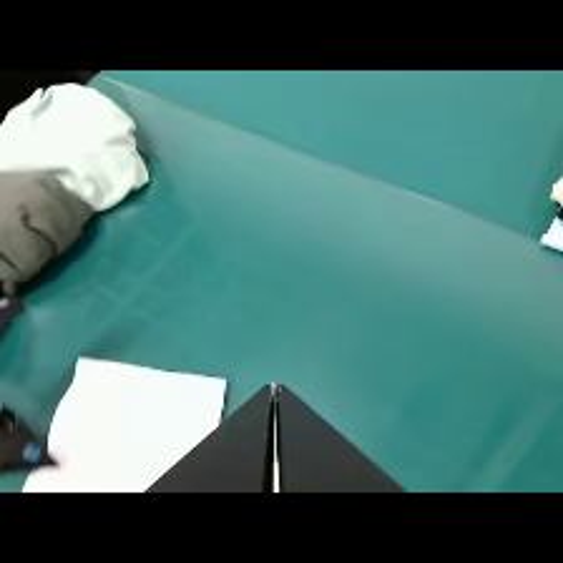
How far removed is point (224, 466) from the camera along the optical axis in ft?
0.37

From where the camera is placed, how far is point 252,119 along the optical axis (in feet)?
2.82

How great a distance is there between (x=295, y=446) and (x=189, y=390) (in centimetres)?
55.2

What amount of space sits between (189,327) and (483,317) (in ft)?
1.11

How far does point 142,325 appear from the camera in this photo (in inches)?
28.84

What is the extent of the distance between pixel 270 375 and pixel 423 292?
20.0 cm

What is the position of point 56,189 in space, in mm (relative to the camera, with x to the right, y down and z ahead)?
(-265, -174, 813)

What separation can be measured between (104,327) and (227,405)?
0.20m

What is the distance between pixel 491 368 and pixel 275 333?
0.24 meters

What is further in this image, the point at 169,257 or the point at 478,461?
the point at 169,257

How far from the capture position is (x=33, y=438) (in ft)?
2.21

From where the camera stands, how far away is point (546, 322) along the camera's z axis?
0.61 metres

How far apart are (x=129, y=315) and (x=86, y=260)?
123 mm

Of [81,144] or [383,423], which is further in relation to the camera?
[81,144]

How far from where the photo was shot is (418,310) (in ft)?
2.14

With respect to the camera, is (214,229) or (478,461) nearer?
(478,461)

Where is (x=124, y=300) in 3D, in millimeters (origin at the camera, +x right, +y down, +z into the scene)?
(-158, -16, 759)

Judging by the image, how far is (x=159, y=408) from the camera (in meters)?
0.67

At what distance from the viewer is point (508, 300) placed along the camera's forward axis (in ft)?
2.07

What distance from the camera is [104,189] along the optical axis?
2.773 feet

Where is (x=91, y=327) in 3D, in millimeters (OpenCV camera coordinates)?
(-199, 20, 750)
